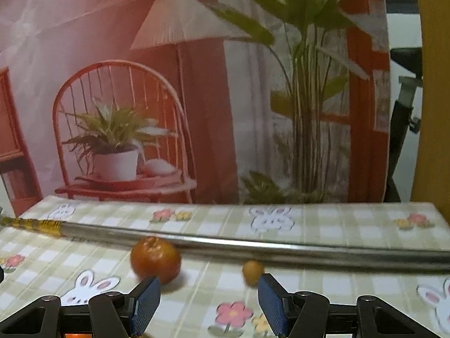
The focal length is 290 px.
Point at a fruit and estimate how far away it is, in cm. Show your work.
Position in the image: (156, 256)
Endpoints: (130, 253), (180, 265)
Size in pixels = √((180 − 130)² + (265 − 253)²) = 51 px
Physical size ≈ 6.6 cm
Distance = focal length × physical size ÷ size in pixels = 290 × 6.6 ÷ 51 = 37.5 cm
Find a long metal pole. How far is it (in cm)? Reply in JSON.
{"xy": [284, 253], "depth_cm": 36.3}
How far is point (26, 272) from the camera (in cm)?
41.6
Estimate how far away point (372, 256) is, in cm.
32.5
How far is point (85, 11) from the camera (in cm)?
56.3
